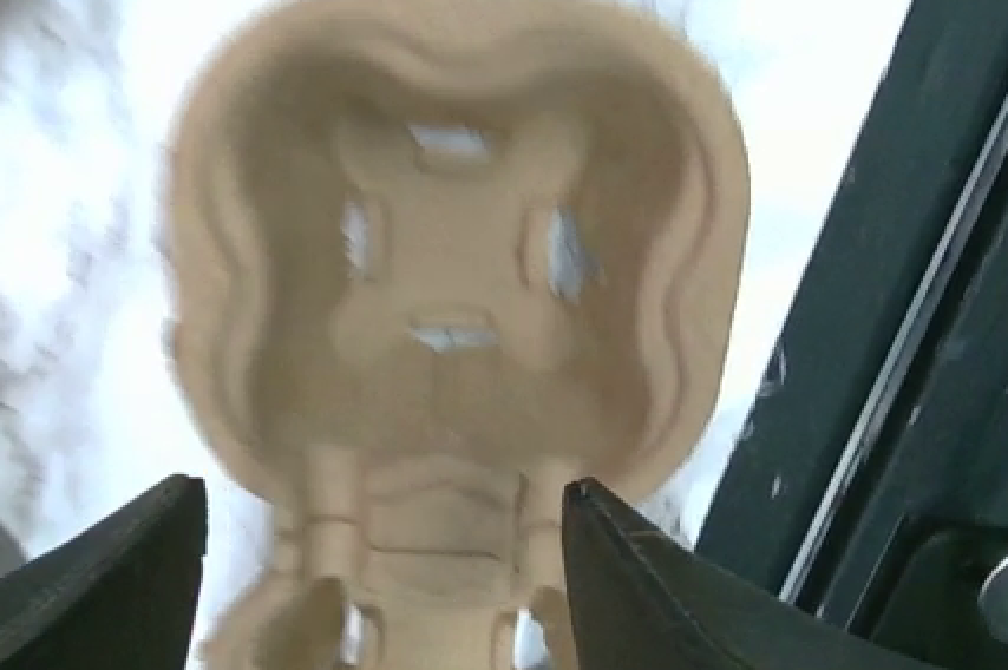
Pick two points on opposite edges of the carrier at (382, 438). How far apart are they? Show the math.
Physical size ≈ 9.3 cm
Opposite edges: (195, 416), (671, 473)
Size in the image = √((671 − 195)² + (473 − 416)²) = 479 px
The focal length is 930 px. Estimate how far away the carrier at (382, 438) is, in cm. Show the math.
Distance from the camera = focal length × physical size / size in the image = 930 × 9.3 / 479 = 18.1 cm
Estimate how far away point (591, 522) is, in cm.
12.9
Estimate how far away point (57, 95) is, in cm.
20.3
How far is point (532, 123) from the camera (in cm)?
19.1
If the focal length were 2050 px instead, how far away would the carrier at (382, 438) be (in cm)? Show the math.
Distance from the camera = focal length × physical size / size in the image = 2050 × 9.3 / 479 = 39.8 cm
